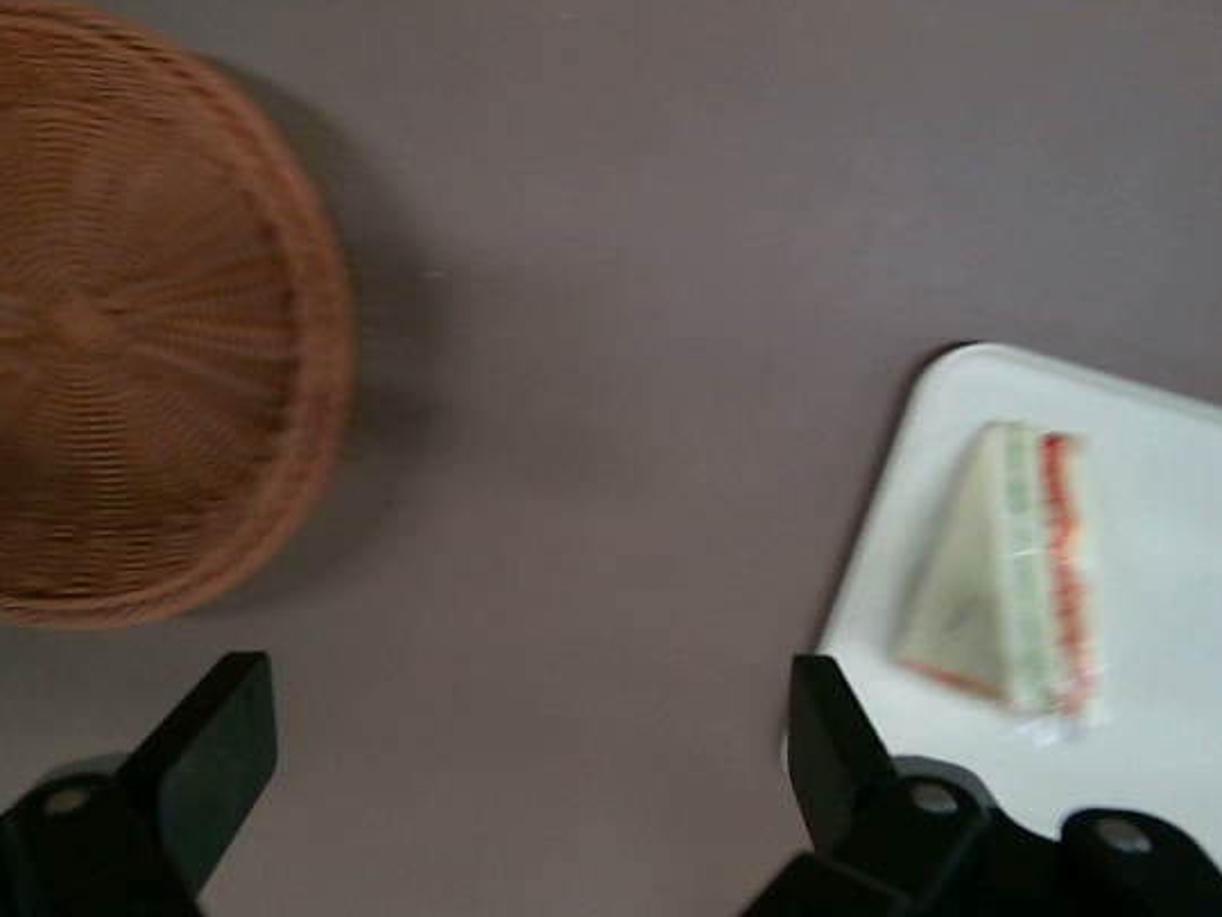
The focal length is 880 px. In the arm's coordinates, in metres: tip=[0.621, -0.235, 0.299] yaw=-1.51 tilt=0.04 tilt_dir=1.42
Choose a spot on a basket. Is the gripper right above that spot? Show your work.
Basket: at (116, 340)
Going straight down, the gripper lands at: (600, 398)
Gap right in the image ≈ -0.248 m
Gap up in the image ≈ 0.031 m
Image right, in the arm's axes = (cos(yaw), sin(yaw)) = (cos(-1.51), sin(-1.51)) = (0.061, -0.998)
Image up, in the arm's axes = (-sin(yaw), cos(yaw)) = (0.998, 0.061)
Move = gap right × image right + gap up × image up = -0.248 × (0.061, -0.998) + 0.031 × (0.998, 0.061) = (0.016, 0.249) m
Target = tip + move = (0.621, -0.235) + (0.016, 0.249) = (0.637, 0.014) m
Distance to move = √(0.016² + 0.249²) = 0.250 m
Lined up (within 0.02 m)? 0.250 ≥ 0.02, so no
